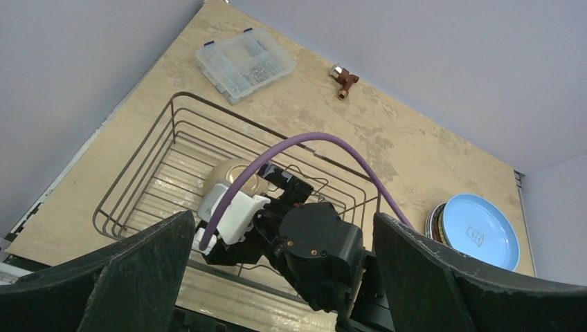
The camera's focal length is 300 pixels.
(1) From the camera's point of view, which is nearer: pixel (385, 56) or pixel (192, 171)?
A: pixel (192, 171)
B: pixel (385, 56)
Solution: A
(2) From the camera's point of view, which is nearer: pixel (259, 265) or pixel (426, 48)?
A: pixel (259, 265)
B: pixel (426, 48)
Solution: A
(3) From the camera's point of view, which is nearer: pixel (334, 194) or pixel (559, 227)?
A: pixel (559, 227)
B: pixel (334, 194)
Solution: B
